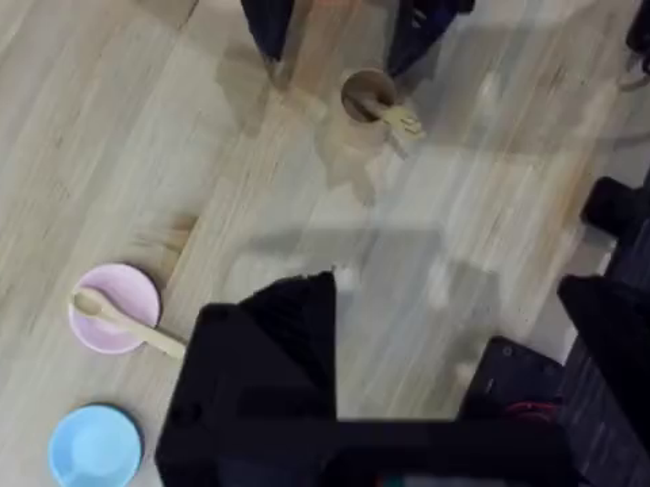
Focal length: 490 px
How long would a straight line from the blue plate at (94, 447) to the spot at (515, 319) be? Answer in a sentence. Going straight from the blue plate at (94, 447) to the spot at (515, 319) covers 392 mm.
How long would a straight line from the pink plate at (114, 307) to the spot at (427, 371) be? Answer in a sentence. Going straight from the pink plate at (114, 307) to the spot at (427, 371) covers 283 mm.
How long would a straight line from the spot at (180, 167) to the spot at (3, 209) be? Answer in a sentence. Going straight from the spot at (180, 167) to the spot at (3, 209) covers 165 mm.
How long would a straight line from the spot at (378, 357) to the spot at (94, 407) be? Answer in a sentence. Going straight from the spot at (378, 357) to the spot at (94, 407) covers 252 mm.
